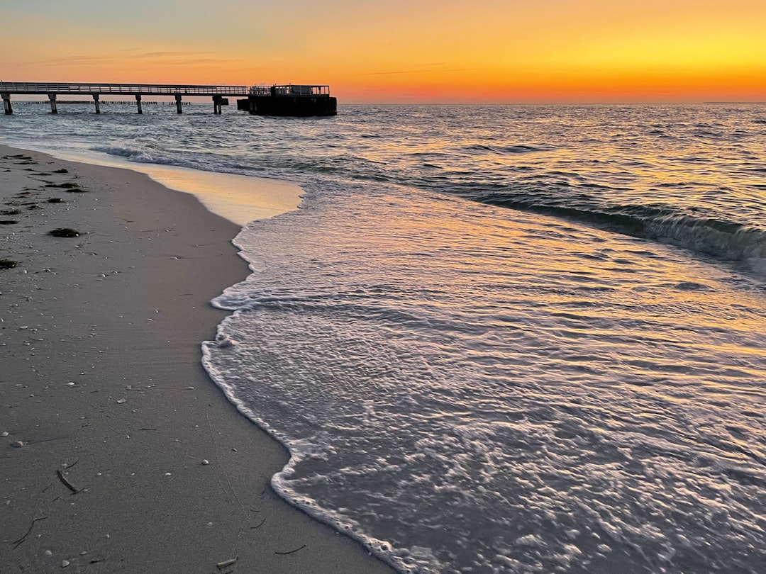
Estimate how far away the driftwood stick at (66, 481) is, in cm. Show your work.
Edge pixels: (56, 469), (76, 493)
Physical size: about 13.1 cm
Apparent size = sqrt((76 - 56)^2 + (493 - 469)^2) = 31 px
Focal length: about 510 px
Distance = focal length * physical size / apparent size = 510 * 13.1 / 31 = 215.5 cm
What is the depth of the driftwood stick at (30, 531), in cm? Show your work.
Edge pixels: (44, 516), (13, 548)
Physical size: about 15.7 cm
Apparent size = sqrt((44 - 13)^2 + (548 - 516)^2) = 45 px
Distance = focal length * physical size / apparent size = 510 * 15.7 / 45 = 177.9 cm
